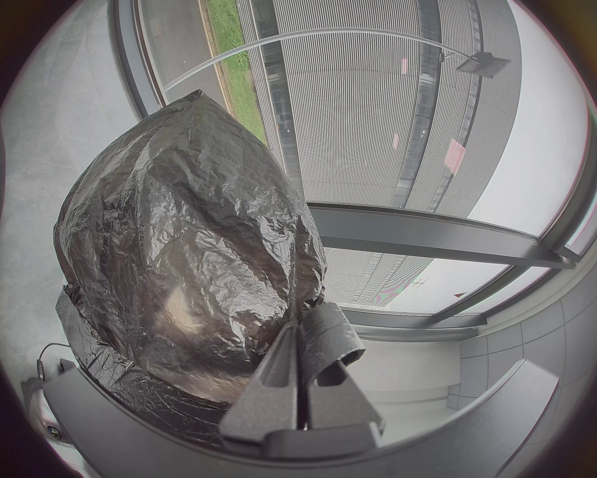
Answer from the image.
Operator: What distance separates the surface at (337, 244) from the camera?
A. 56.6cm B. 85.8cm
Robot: A
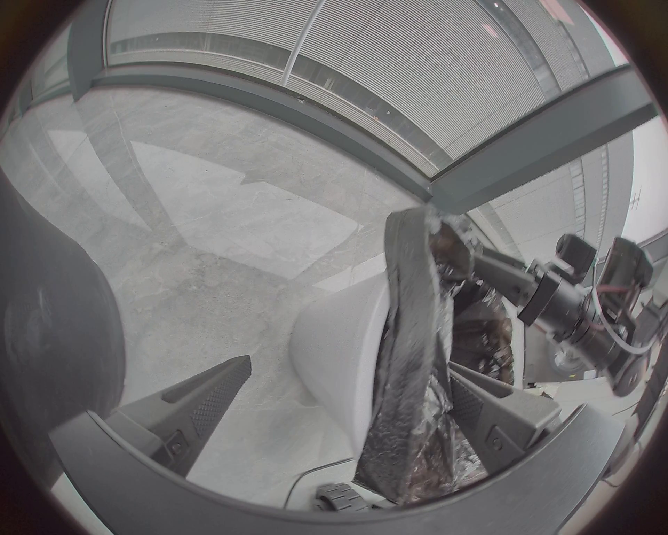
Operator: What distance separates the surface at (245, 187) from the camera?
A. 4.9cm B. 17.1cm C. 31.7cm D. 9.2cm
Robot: C
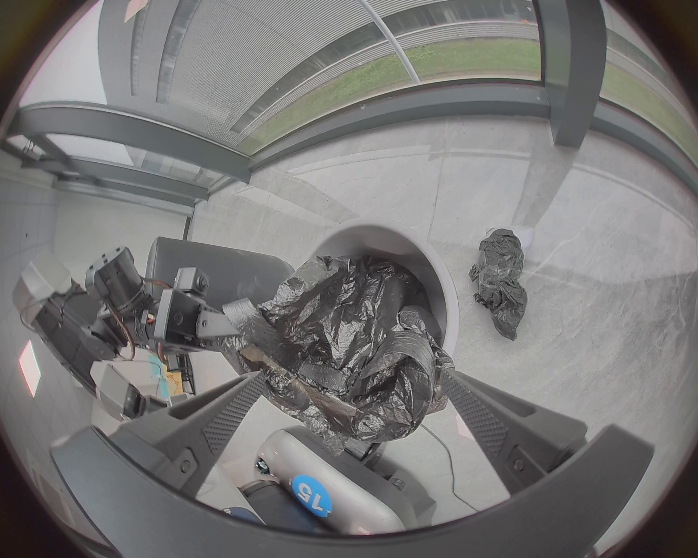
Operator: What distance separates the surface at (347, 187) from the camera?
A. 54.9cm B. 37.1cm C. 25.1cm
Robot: A
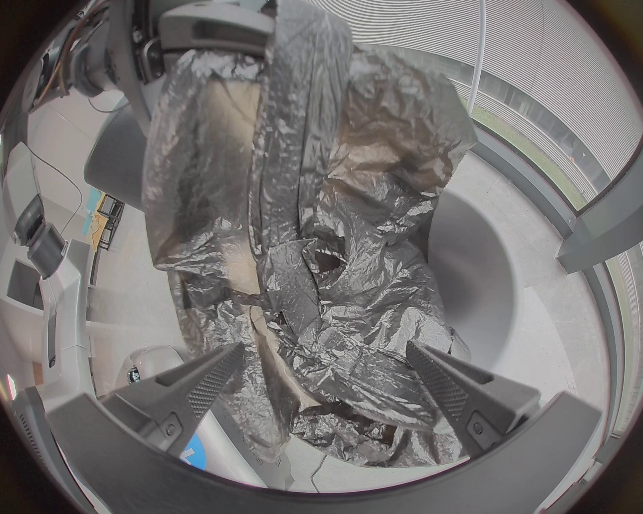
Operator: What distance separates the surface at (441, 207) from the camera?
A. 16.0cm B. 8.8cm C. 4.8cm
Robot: A
